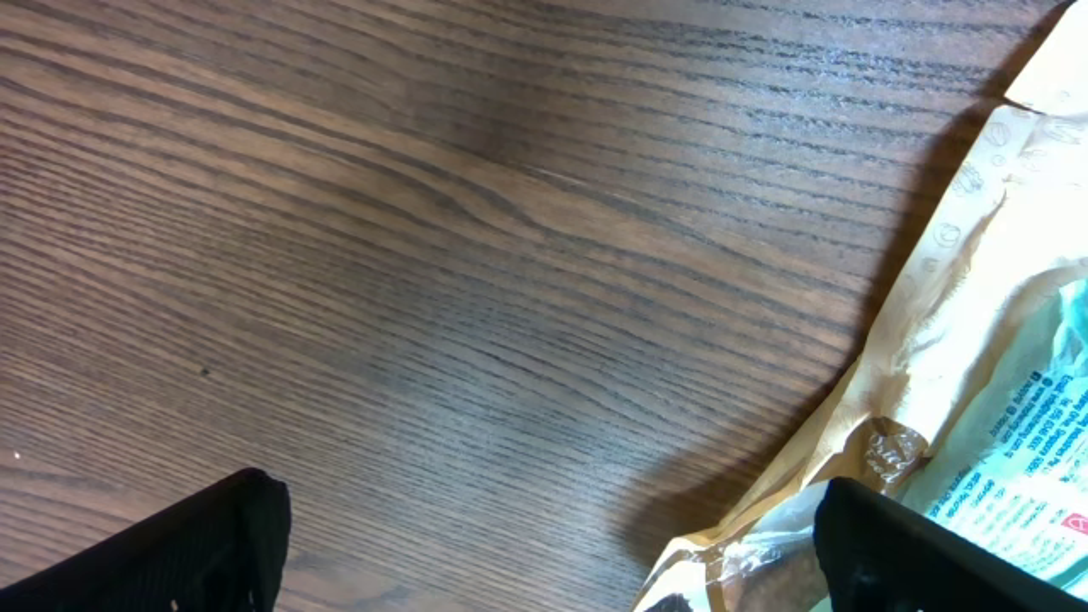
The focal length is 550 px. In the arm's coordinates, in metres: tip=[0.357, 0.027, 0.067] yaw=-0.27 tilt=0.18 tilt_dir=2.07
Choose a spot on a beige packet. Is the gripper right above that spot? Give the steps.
Beige packet: at (1003, 245)
Spot straight below the gripper: (574, 342)
Error right in the picture ≈ 0.100 m
Error up in the picture ≈ 0.036 m
Picture right, in the arm's axes = (cos(yaw), sin(yaw)) = (cos(-0.27), sin(-0.27)) = (0.964, -0.267)
Picture up, in the arm's axes = (-sin(yaw), cos(yaw)) = (0.267, 0.964)
Move = error right × picture right + error up × picture up = 0.100 × (0.964, -0.267) + 0.036 × (0.267, 0.964) = (0.106, 0.008) m
Goal = tip + move = (0.357, 0.027) + (0.106, 0.008) = (0.463, 0.035) m
Length of the move = √(0.106² + 0.008²) = 0.106 m
Lined up (within 0.02 m)? 0.106 ≥ 0.02, so no
